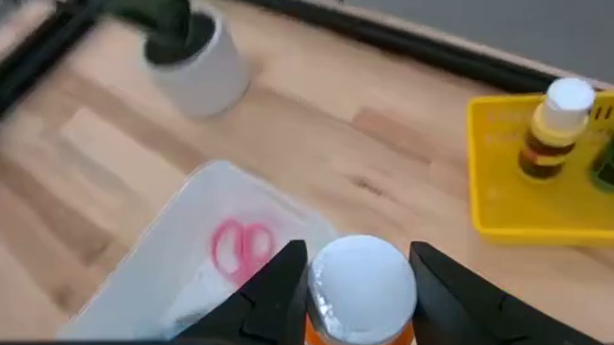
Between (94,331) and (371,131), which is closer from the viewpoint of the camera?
(94,331)

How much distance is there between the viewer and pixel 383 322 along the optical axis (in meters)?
0.087

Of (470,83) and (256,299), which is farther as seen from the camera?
(470,83)

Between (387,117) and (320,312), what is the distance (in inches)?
13.34

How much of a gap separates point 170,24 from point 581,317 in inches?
16.36

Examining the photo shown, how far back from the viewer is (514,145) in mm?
349

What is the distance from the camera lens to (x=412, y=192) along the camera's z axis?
1.190 feet

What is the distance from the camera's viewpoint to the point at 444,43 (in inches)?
16.15

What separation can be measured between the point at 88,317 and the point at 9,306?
18.4 centimetres

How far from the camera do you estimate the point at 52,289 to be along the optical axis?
16.23 inches

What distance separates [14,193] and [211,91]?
0.272 metres

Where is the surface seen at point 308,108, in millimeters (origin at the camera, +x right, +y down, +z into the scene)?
(3, -67, 439)

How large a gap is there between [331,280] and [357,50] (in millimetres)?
405

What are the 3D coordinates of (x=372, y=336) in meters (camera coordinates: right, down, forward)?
(0.014, 0.035, 0.086)

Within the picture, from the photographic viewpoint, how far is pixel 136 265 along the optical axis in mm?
316

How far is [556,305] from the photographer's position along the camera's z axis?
29.0 centimetres

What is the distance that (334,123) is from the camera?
16.54 inches

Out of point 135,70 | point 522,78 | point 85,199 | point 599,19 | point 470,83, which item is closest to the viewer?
point 522,78

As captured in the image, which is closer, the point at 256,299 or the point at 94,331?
the point at 256,299

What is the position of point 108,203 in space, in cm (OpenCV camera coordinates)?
(-21.3, 3.4, 44.7)

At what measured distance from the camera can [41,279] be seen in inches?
16.58

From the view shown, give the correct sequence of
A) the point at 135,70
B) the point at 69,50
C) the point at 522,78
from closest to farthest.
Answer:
the point at 522,78 < the point at 135,70 < the point at 69,50

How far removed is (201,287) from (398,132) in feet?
0.763
